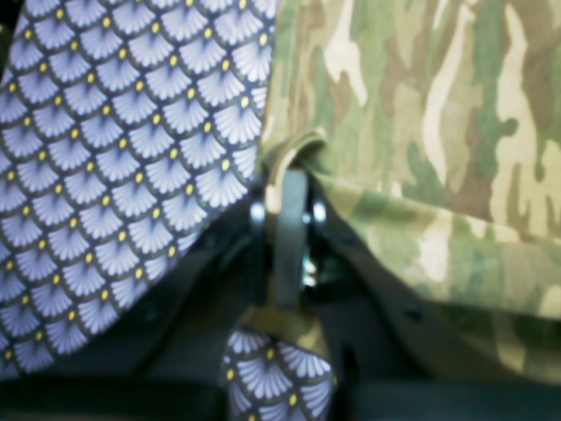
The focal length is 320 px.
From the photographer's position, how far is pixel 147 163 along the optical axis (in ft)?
0.674

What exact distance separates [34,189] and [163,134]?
0.104 meters

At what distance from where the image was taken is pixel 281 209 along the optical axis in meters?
0.097

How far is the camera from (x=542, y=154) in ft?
0.526

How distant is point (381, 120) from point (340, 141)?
0.025 metres

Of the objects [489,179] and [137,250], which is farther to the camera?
[137,250]

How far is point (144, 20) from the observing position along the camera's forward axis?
21.3 cm

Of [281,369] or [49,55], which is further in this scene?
[49,55]

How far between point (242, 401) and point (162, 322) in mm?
151

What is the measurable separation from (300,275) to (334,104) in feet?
0.389

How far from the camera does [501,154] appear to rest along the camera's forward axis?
0.164 m

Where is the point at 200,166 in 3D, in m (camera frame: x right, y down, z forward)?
(-0.049, -0.027, 0.194)

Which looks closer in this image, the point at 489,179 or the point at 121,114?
the point at 489,179

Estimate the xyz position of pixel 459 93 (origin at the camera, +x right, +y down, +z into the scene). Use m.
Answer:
(0.096, -0.062, 0.170)

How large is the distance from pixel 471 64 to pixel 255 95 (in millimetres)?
120

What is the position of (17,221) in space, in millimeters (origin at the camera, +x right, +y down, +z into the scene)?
(-186, 8, 221)

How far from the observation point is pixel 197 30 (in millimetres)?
204

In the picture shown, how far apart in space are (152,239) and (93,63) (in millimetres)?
131

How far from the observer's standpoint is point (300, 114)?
18.4 cm

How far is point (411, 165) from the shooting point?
0.562 feet

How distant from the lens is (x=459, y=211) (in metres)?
0.164
